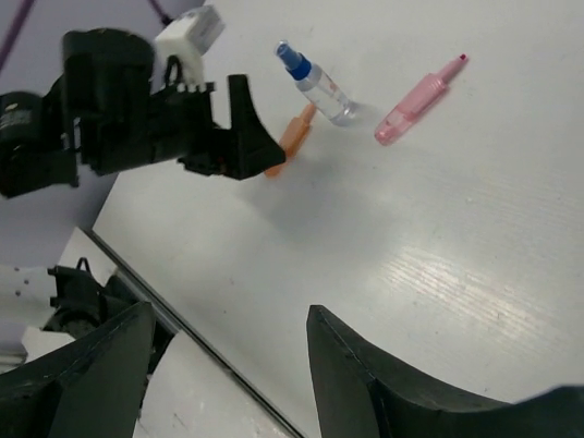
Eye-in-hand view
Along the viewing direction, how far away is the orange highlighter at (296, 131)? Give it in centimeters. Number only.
53.7
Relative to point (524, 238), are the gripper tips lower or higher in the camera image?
lower
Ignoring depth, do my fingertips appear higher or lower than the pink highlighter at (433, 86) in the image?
lower
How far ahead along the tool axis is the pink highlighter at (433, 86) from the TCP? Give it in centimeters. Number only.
33.5
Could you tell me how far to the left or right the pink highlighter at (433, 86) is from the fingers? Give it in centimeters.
19.6 to the right
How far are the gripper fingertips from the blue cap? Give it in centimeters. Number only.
35.8
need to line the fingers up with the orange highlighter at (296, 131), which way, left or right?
right
